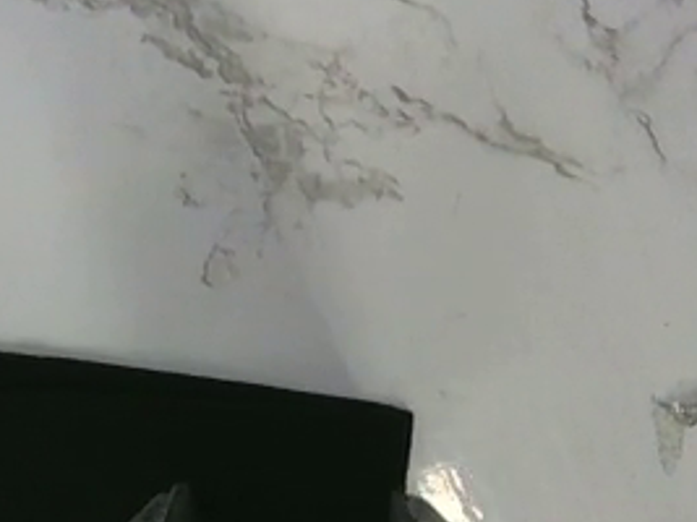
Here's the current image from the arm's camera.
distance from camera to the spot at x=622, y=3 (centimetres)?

16.4 cm.

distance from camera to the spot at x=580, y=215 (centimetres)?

16.3 cm.

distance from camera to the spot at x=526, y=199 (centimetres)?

16.2 cm.

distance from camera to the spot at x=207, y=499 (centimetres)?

15.5 cm.

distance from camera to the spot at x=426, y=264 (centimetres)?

16.1 cm.

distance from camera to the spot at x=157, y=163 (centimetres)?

15.7 cm.

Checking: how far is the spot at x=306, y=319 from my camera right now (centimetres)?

15.9 cm.

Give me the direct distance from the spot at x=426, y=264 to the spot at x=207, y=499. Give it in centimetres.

5.0 cm.

